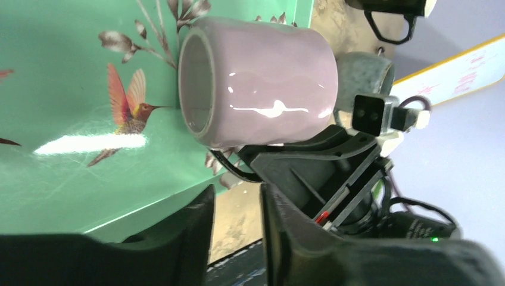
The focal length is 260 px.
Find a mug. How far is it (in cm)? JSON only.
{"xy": [258, 80], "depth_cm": 14.2}
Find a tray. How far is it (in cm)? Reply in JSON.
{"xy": [64, 196], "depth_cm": 16.3}
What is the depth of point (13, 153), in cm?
13.6
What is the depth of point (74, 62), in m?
0.144
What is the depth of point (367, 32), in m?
0.488
